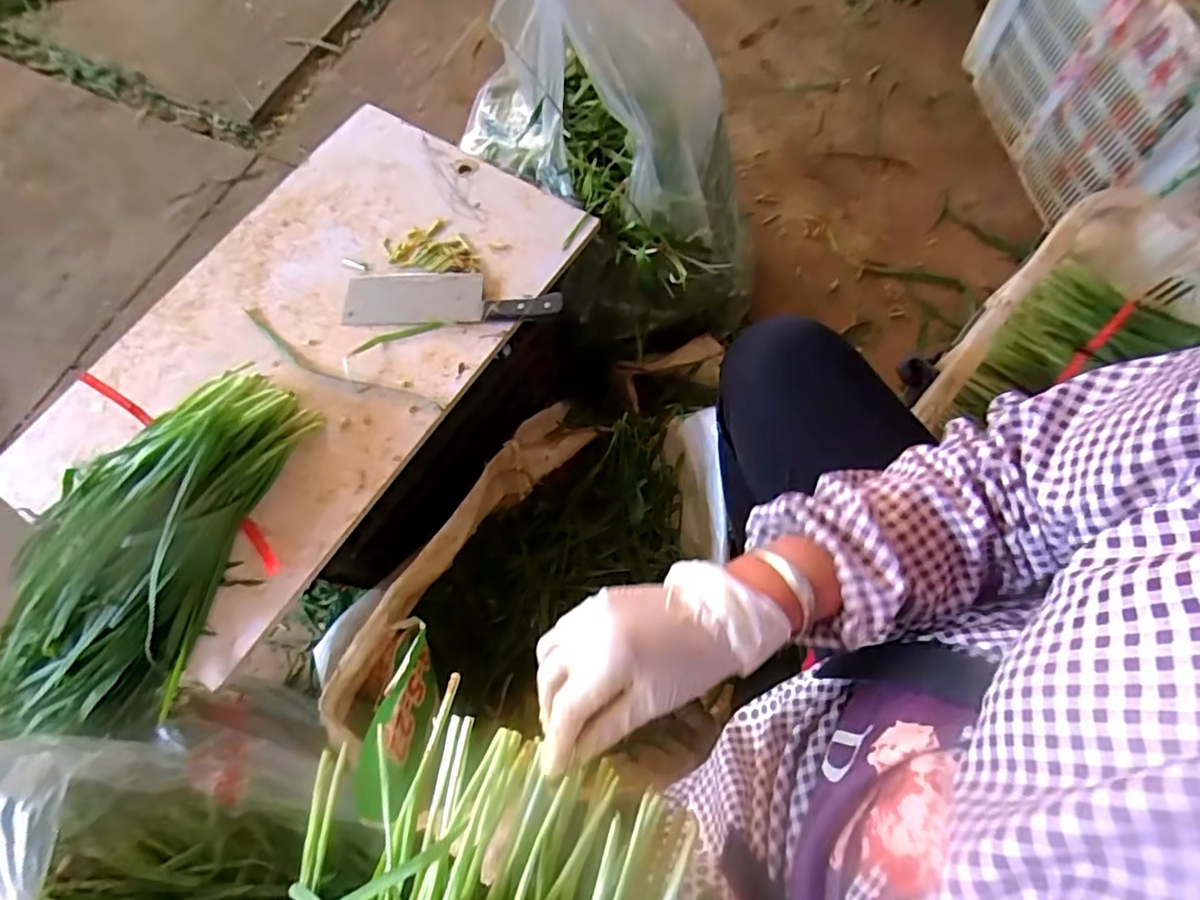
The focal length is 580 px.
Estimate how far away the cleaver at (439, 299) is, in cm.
69.2
